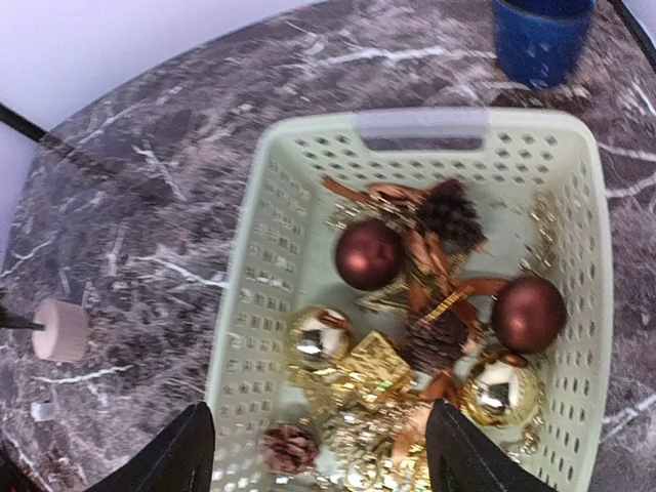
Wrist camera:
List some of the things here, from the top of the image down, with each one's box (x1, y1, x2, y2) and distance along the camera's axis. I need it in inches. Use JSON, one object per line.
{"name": "blue cup", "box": [494, 0, 596, 89], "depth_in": 7.8}
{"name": "white plastic basket", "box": [207, 109, 613, 492], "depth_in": 9.8}
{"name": "brown ribbon", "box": [323, 176, 507, 330], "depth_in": 9.1}
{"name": "brown pine cone", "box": [417, 178, 486, 251], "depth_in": 8.7}
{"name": "dark red ball ornament", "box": [335, 219, 403, 291], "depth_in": 8.6}
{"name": "dark red ball ornament", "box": [491, 276, 567, 354], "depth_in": 6.9}
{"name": "white cylindrical object", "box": [33, 298, 89, 362], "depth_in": 13.0}
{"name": "shiny gold ball ornament", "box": [288, 305, 352, 372], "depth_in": 8.7}
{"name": "brown pine cone", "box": [402, 306, 468, 375], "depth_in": 7.6}
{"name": "gold gift box ornament", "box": [332, 331, 413, 411], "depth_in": 8.0}
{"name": "shiny gold ball ornament", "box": [461, 354, 543, 427], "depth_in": 6.6}
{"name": "brown pine cone", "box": [261, 424, 319, 475], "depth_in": 8.3}

